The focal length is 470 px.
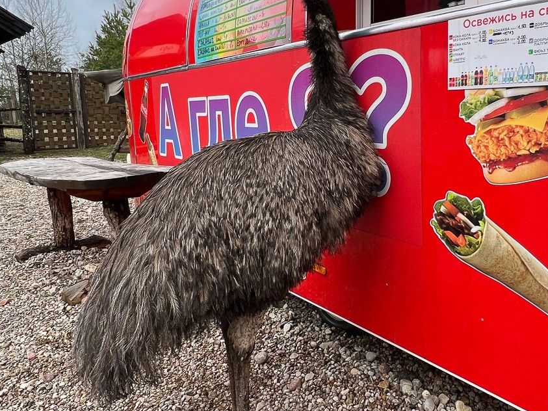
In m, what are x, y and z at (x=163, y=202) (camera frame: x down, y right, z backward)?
(-0.02, -0.49, -2.37)

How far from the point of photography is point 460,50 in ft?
6.74

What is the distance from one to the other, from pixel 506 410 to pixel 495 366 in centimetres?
58

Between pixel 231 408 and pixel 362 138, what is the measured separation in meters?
1.84

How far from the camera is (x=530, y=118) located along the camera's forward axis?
1.80 meters

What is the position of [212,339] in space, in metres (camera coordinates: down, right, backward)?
(1.06, -0.44, -3.99)

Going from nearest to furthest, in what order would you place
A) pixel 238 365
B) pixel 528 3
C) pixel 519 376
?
1. pixel 528 3
2. pixel 519 376
3. pixel 238 365

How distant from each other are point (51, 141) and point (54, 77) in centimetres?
228

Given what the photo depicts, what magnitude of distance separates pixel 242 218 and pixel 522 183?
1266 mm

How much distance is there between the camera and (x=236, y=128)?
400 centimetres

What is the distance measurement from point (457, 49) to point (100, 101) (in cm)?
1880

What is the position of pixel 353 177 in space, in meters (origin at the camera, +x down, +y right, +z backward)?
(-0.16, 0.46, -2.51)

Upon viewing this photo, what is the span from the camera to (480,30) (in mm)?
1938

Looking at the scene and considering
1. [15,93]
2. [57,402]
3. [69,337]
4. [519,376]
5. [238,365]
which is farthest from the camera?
[15,93]

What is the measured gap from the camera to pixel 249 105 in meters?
3.78

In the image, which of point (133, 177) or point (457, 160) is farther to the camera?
point (133, 177)

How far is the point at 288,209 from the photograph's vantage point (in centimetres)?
225

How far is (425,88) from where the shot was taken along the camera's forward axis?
2.31 m

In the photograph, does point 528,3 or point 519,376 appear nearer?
point 528,3

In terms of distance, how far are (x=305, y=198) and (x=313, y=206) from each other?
7 centimetres

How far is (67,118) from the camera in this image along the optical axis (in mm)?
18557

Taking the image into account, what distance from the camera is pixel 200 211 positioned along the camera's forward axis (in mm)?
2211

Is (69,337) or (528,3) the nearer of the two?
(528,3)
